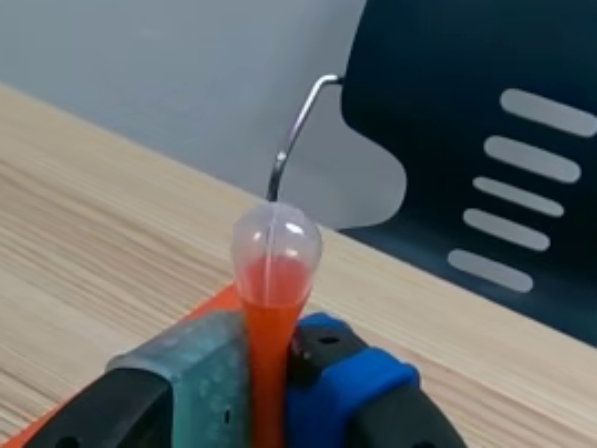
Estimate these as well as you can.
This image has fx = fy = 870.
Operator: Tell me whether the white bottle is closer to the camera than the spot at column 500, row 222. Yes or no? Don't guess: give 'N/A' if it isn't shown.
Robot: N/A
